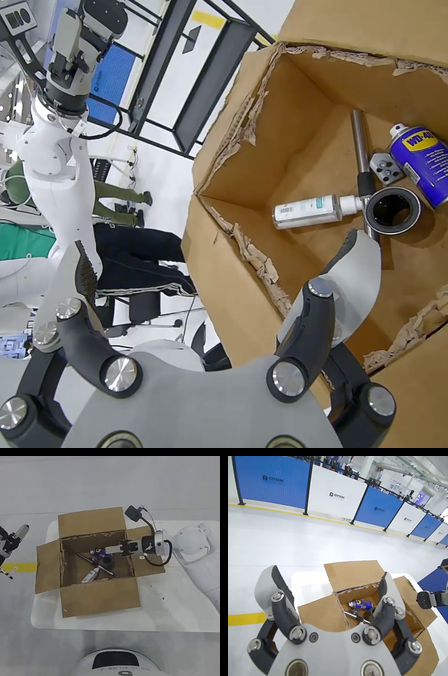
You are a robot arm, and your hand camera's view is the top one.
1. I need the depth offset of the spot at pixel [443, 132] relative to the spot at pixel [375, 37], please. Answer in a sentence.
The spot at pixel [443, 132] sits deeper in the scene than the spot at pixel [375, 37], by 5 centimetres.
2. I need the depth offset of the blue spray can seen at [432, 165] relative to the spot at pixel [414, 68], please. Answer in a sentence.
The blue spray can seen at [432, 165] sits deeper in the scene than the spot at pixel [414, 68], by 7 centimetres.
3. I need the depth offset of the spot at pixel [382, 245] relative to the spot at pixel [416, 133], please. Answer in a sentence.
The spot at pixel [382, 245] sits deeper in the scene than the spot at pixel [416, 133], by 5 centimetres.
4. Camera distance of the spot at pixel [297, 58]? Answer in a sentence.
The estimated depth of the spot at pixel [297, 58] from the camera is 27 centimetres.
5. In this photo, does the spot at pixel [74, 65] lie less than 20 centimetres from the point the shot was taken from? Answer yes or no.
No.
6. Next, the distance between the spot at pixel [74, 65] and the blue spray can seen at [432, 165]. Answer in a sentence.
The segment joining the spot at pixel [74, 65] and the blue spray can seen at [432, 165] has a length of 44 centimetres.
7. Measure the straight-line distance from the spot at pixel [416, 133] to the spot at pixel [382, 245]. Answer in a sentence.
The distance separating the spot at pixel [416, 133] and the spot at pixel [382, 245] is roughly 14 centimetres.
